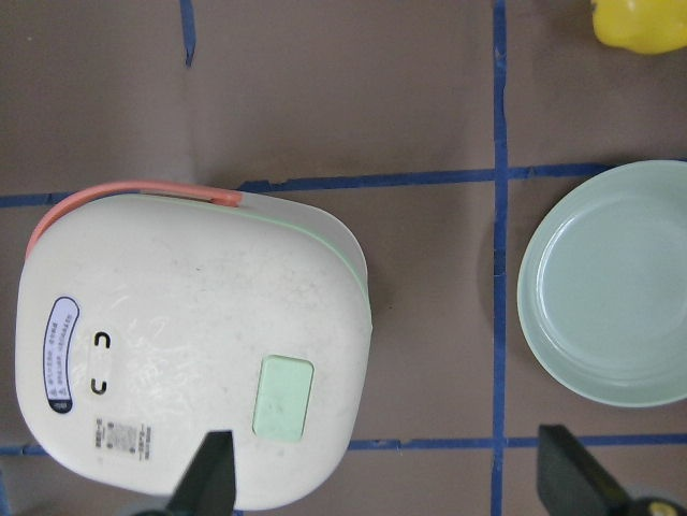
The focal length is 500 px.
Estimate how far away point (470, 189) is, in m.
0.41
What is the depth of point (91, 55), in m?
0.41
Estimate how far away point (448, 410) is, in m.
0.45
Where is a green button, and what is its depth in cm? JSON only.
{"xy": [284, 376], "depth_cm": 24.9}
